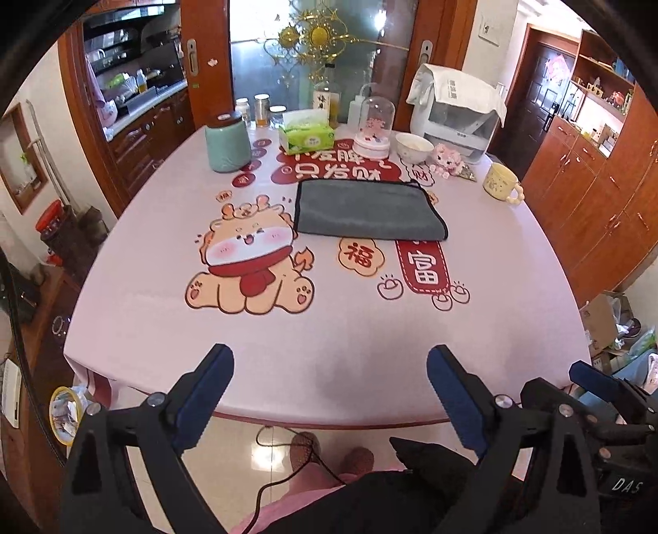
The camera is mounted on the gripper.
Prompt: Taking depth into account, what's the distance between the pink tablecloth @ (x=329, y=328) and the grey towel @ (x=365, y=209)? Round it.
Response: About 25 centimeters

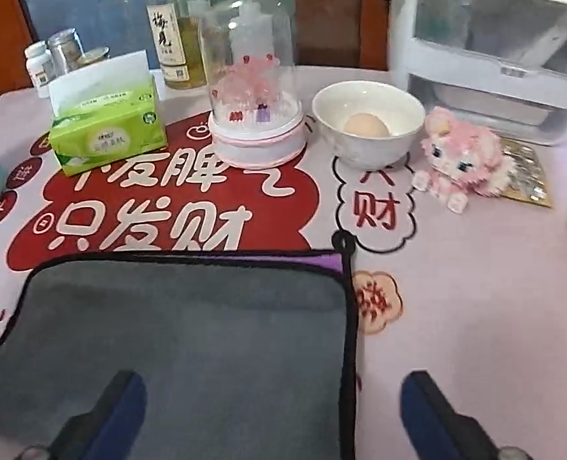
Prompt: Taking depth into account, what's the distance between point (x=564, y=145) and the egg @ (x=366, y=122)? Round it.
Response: About 31 centimeters

